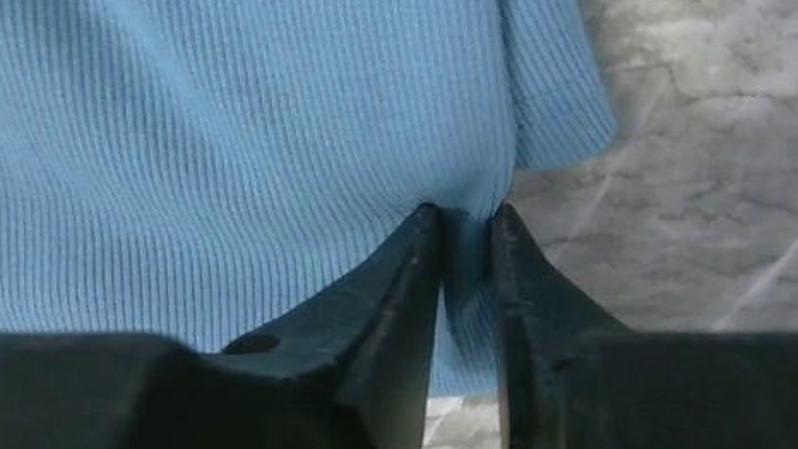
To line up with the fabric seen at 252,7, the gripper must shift left.
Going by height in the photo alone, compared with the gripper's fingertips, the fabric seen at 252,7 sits higher.
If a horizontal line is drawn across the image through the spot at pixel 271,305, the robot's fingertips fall above it.
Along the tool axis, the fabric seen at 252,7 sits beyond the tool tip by 0.9 inches.
